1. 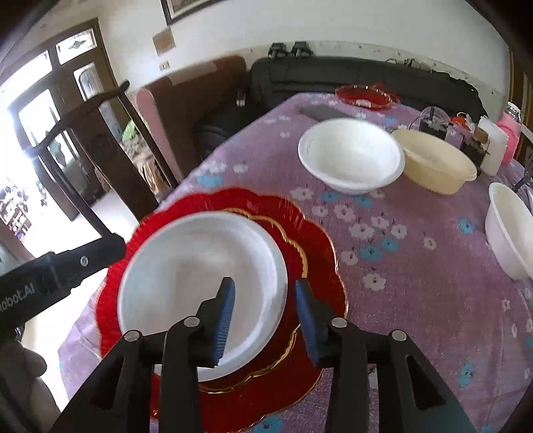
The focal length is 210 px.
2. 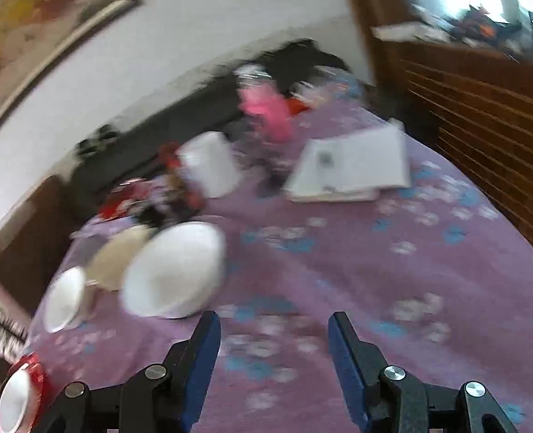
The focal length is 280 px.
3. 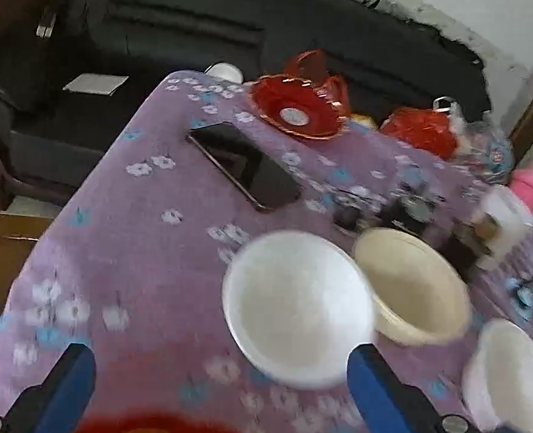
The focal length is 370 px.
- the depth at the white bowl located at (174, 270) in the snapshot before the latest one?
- 387 millimetres or so.
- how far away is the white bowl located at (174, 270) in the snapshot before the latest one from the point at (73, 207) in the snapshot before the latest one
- The distance is about 1638 millimetres.
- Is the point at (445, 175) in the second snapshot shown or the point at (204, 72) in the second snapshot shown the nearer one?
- The point at (445, 175) in the second snapshot shown, it seems.
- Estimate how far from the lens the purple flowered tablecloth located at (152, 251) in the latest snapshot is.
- Close to 329 millimetres.
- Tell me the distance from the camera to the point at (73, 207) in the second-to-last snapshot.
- Roughly 1558 millimetres.
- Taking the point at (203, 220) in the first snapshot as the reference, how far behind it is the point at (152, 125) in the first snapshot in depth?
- Around 823 millimetres deeper.
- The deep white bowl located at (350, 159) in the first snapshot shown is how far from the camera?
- Close to 252 millimetres.
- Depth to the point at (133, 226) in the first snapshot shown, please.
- Roughly 1486 millimetres.
